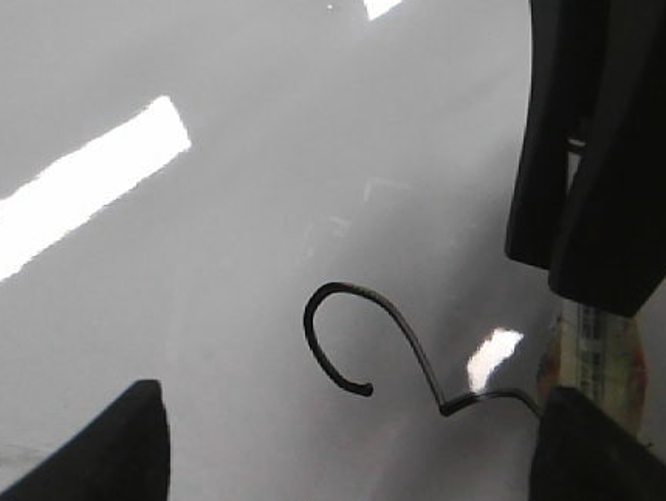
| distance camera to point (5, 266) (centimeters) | 22.2 |
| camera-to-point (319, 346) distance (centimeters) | 23.5 |
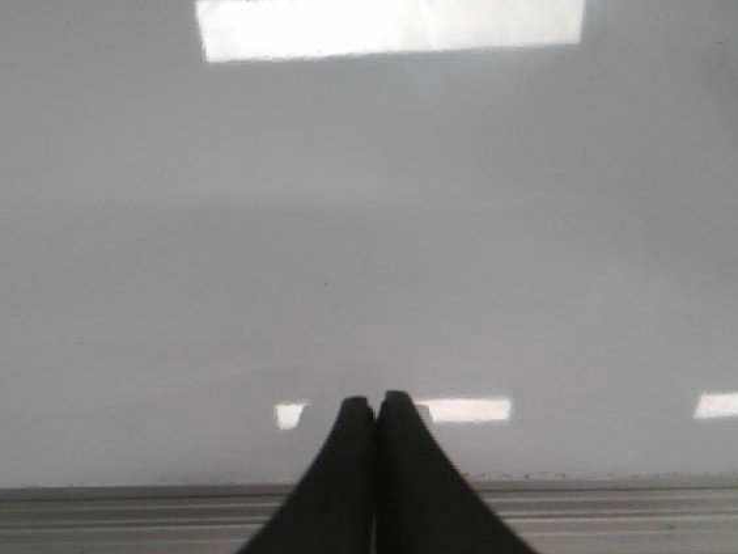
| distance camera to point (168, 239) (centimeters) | 19.4 |
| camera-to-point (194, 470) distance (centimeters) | 16.5 |
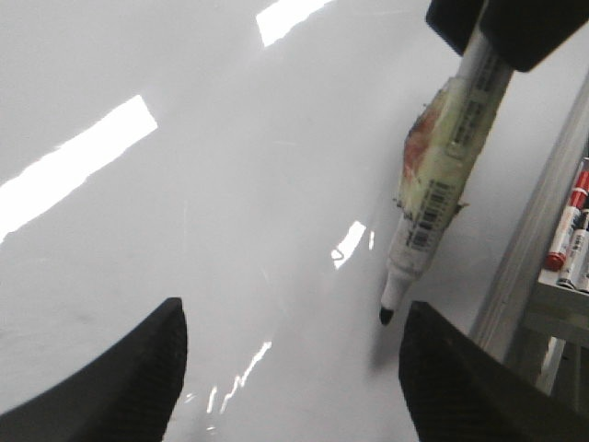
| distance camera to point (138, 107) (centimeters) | 21.7 |
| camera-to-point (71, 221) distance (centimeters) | 18.6 |
